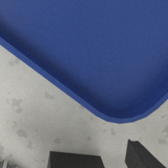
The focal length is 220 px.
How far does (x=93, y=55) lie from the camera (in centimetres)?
11.6

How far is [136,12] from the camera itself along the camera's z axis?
113 millimetres

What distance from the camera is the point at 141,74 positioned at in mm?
125

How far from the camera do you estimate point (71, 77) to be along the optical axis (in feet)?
0.390

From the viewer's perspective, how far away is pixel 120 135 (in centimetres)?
14.1

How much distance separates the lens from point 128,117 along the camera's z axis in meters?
0.122

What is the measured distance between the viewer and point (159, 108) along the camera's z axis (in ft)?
0.453

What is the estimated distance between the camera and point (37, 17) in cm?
10.5

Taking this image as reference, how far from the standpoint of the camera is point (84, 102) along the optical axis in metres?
0.113
